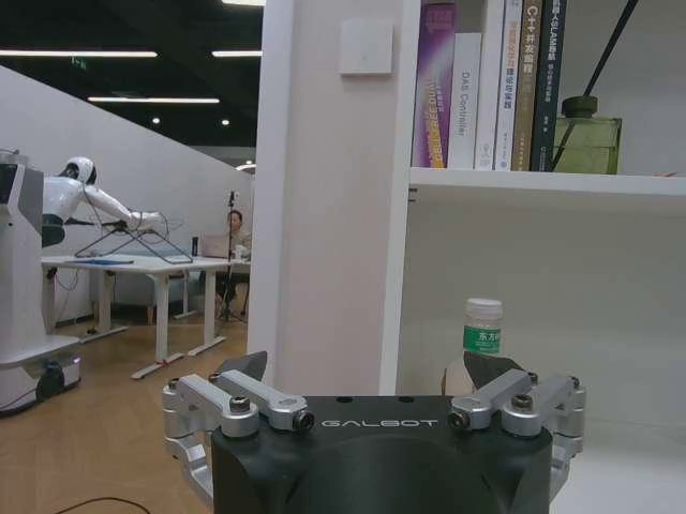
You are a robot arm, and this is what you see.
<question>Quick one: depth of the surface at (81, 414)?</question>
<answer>2.221 m</answer>
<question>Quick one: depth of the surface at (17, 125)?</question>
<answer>3.387 m</answer>
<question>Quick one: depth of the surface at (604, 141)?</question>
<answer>0.522 m</answer>
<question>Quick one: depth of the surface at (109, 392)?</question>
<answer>2.543 m</answer>
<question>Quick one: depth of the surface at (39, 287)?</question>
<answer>2.318 m</answer>
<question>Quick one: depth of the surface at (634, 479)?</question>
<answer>0.496 m</answer>
